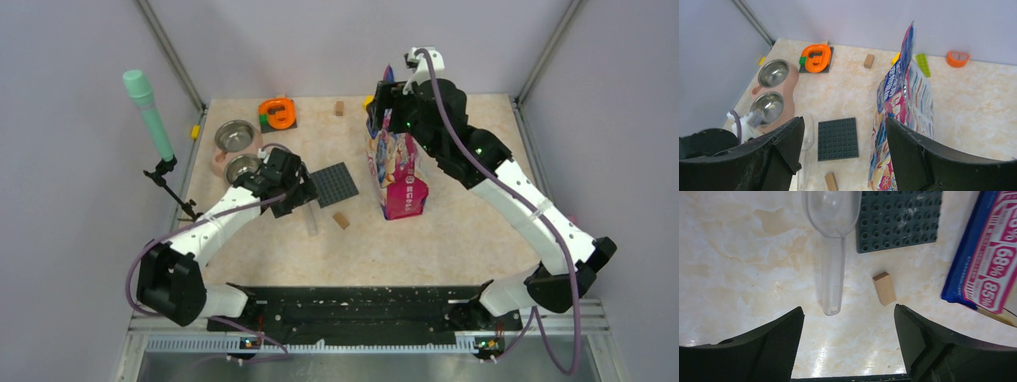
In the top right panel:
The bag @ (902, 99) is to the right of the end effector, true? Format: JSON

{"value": true}

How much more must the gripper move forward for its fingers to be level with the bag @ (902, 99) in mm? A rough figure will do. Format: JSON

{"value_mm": 84}

